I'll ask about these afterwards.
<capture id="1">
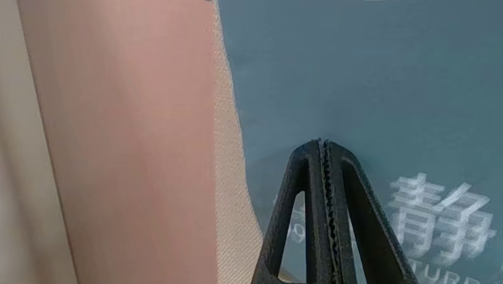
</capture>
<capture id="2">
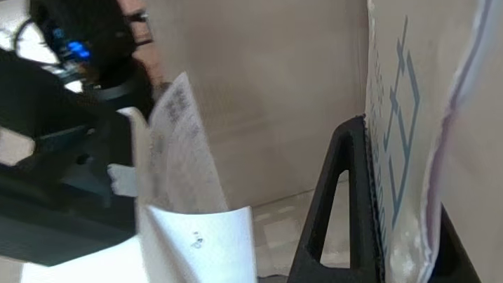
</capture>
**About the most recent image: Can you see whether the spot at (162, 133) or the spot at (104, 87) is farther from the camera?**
The spot at (104, 87).

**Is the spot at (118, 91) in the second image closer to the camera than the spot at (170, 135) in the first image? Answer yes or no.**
No.

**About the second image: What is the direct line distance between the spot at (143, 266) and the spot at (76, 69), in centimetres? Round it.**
37 cm.

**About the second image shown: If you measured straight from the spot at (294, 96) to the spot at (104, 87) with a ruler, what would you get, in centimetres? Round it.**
51 cm.

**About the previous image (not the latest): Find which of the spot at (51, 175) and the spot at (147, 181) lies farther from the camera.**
The spot at (51, 175).

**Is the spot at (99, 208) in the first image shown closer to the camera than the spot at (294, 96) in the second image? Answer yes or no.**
Yes.

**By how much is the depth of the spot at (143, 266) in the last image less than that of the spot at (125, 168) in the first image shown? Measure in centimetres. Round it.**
22 cm.

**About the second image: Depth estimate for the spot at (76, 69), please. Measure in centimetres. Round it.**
54 cm.

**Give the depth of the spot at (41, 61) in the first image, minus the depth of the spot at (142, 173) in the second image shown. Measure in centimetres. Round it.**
19 cm.

